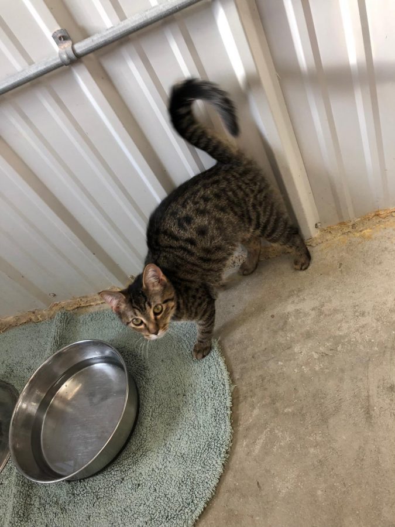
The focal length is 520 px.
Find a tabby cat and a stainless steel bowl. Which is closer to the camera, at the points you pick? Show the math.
Tabby cat: at (202, 229), depth ≈ 82.4 cm
Stainless steel bowl: at (73, 414), depth ≈ 92.1 cm
Comparison: 82.4 < 92.1
Closer: tabby cat
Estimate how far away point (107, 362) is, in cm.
96.0
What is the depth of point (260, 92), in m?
0.77
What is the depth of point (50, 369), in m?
0.95
